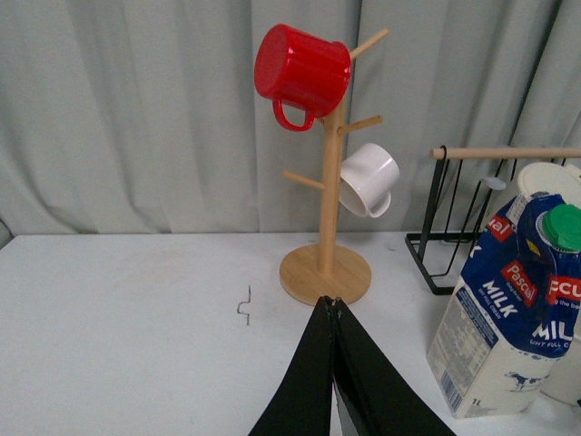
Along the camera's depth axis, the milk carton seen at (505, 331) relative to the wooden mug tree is closer.
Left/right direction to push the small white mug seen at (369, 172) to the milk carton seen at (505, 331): right.
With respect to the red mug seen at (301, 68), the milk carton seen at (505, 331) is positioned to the right in the frame.
